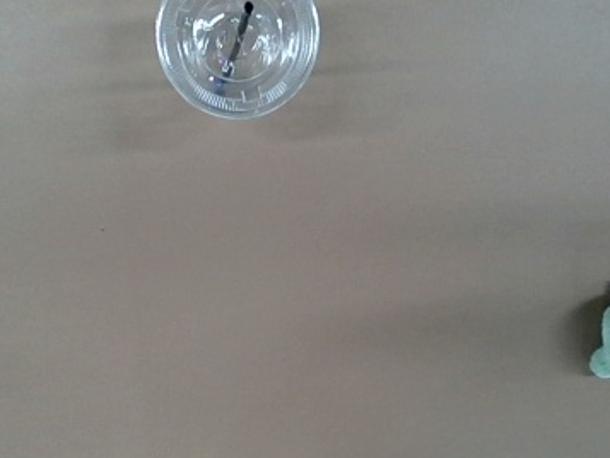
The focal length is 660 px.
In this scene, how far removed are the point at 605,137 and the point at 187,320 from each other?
1.282ft

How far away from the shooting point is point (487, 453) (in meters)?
0.644

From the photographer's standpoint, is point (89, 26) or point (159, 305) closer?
point (89, 26)

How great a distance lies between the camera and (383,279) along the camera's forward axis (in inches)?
23.47

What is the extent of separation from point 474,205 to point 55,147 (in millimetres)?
360

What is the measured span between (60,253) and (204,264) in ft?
0.412

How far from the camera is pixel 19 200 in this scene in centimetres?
54.5

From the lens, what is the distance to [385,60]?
1.832 feet

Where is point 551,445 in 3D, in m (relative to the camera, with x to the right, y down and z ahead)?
(0.235, 0.209, 0.649)

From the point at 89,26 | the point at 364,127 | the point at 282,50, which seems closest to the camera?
the point at 282,50

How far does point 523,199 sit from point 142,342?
1.172 ft

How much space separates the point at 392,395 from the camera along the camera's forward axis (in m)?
0.621

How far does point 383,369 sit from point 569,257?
19.2 cm

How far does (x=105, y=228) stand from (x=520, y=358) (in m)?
0.395

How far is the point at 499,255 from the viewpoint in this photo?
604 millimetres

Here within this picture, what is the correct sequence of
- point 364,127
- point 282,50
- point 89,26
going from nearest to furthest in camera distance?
point 282,50
point 89,26
point 364,127

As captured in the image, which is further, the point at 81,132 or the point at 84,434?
the point at 84,434

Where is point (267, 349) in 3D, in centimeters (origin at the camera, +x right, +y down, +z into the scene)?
(-3.5, 11.0, 59.7)

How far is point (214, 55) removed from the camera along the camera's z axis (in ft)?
1.340

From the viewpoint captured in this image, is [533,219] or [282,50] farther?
[533,219]

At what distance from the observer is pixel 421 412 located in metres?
0.628

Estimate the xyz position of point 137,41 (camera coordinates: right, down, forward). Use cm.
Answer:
(-13.5, -15.0, 53.1)

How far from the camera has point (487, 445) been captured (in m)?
0.642
